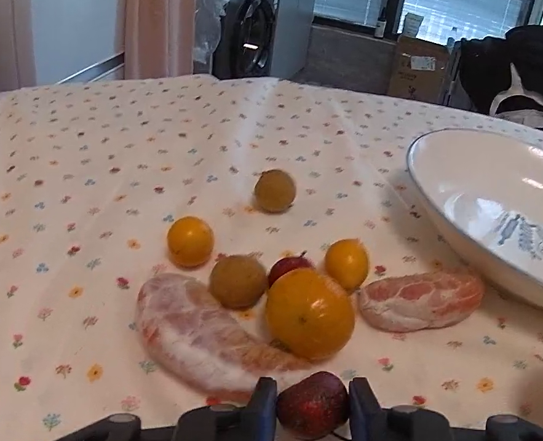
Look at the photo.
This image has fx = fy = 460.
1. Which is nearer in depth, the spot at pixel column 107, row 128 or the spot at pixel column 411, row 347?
the spot at pixel column 411, row 347
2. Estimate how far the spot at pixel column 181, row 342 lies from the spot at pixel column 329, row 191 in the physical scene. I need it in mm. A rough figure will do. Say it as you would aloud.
one hundred seventy millimetres
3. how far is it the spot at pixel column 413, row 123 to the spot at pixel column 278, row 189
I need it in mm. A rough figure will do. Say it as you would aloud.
two hundred thirty-four millimetres
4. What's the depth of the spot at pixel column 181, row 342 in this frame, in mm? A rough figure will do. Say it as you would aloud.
one hundred seventy-two millimetres
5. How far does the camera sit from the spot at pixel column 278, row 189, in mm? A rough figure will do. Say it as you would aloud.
two hundred seventy-eight millimetres
